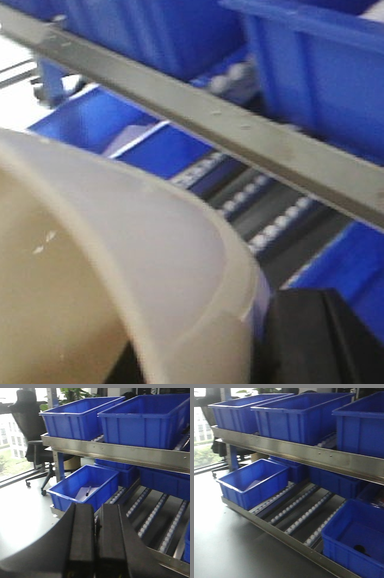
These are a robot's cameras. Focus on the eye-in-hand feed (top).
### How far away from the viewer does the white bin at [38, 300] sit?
I'd estimate 17.2cm.

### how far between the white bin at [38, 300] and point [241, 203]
Looks like 132.5cm.

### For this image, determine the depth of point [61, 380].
Maybe 17.1cm.

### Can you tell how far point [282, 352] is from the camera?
Roughly 9.8cm.

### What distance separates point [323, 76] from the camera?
Close to 64.4cm.

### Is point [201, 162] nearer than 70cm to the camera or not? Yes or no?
No.

